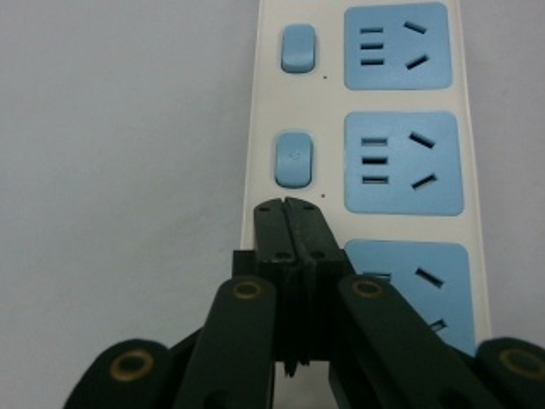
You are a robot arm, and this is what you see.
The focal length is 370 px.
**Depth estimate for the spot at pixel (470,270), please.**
10.6 centimetres.

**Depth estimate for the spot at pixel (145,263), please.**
14.5 centimetres.

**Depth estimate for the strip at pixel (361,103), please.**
12.2 centimetres.

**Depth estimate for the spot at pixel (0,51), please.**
18.1 centimetres.

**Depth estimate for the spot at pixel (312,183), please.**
11.6 centimetres.

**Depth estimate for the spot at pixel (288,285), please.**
7.5 centimetres.

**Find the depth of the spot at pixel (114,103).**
16.6 centimetres.

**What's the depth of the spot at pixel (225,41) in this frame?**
17.0 centimetres.

